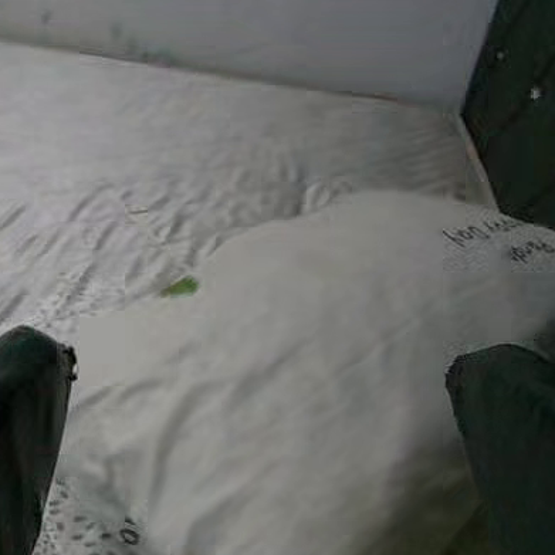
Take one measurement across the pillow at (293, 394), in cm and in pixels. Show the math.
Physical size ≈ 28.0 cm
Edges: (159, 299), (468, 517)
Size in pixels = √((468 - 159)² + (517 - 299)²) = 378 px
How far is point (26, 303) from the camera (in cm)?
67.3
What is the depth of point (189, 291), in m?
0.476
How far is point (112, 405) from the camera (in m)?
0.410
